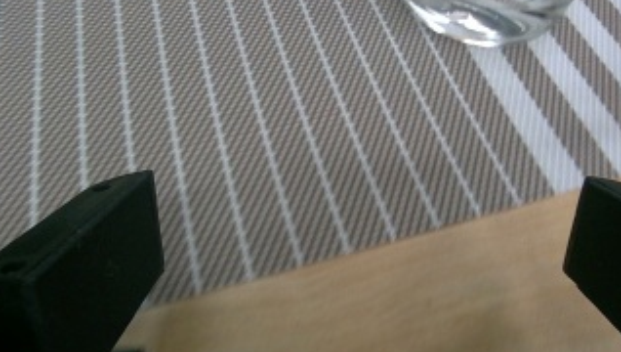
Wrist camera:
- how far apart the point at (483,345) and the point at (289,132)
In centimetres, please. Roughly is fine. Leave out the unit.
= 8
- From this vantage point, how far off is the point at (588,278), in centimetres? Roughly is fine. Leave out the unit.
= 8
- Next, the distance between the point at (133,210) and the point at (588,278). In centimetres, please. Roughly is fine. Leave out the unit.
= 9
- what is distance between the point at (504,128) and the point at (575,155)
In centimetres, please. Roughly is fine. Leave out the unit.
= 2
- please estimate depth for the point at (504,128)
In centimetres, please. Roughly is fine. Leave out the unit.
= 13
